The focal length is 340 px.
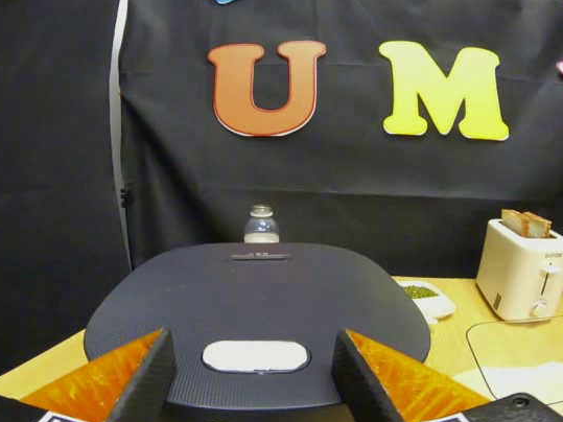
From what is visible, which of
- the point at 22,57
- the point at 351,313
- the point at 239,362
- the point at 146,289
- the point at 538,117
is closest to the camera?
the point at 239,362

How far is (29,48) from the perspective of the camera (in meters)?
0.55

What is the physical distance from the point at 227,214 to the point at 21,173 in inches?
21.07

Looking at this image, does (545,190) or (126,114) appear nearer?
(545,190)

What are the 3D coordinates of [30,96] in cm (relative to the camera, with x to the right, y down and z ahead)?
(-60.1, -31.6, 59.2)

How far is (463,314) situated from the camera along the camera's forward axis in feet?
1.56

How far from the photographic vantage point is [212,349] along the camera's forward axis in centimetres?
14.9

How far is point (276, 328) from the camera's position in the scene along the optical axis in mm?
170

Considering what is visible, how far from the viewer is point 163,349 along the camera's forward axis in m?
0.13

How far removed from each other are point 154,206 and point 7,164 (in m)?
0.42

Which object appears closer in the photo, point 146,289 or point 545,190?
point 146,289

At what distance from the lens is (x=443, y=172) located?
71.7cm

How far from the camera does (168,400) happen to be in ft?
0.36

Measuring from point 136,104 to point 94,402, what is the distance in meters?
0.90

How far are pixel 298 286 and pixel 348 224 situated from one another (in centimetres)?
57.3

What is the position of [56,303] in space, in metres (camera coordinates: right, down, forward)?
(-0.590, 0.278, 0.705)

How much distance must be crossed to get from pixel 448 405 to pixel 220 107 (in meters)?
0.82

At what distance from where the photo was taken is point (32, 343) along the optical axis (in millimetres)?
637

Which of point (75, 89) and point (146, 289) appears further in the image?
point (75, 89)

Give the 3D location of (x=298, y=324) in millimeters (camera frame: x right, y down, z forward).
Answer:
(10, 71, 175)

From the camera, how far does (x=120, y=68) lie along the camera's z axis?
2.642 feet

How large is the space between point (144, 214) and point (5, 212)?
0.39 metres

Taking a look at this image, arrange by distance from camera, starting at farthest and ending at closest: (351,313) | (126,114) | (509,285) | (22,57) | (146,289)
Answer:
(126,114)
(22,57)
(509,285)
(146,289)
(351,313)
